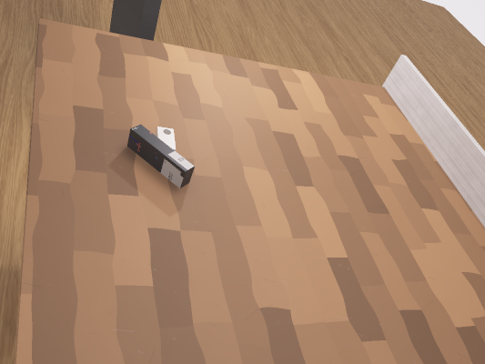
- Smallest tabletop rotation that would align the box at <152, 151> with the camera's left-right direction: 37 degrees
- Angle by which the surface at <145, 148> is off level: 90 degrees
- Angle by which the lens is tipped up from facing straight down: 51 degrees
